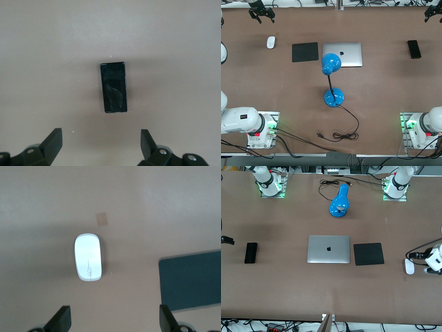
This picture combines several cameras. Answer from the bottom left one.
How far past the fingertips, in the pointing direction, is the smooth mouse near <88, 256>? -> Projected onto the approach axis, the distance from the fingertips to the smooth mouse near <88, 256> comes to 20 centimetres.
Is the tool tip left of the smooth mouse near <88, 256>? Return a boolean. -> false
